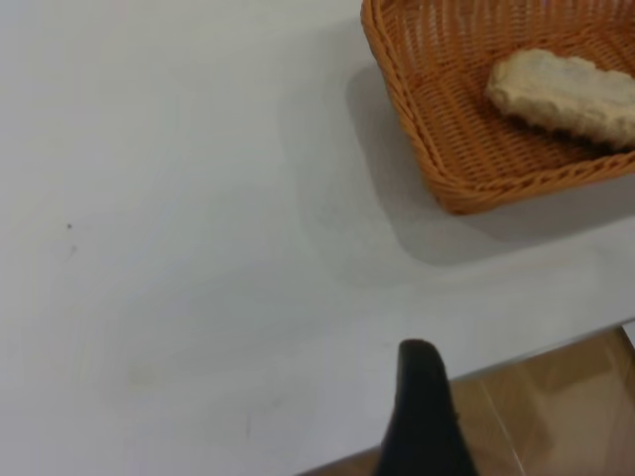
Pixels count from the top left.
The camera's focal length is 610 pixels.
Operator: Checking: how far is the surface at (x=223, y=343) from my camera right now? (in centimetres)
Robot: 43.3 cm
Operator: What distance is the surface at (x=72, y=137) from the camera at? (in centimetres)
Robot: 51.1 cm
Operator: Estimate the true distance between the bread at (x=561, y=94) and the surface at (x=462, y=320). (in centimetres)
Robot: 18.1 cm
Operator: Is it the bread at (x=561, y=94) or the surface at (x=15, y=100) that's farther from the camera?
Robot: The surface at (x=15, y=100)
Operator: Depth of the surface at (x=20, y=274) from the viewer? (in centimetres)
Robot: 45.7 cm
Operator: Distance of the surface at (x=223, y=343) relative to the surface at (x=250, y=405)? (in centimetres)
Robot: 4.8 cm
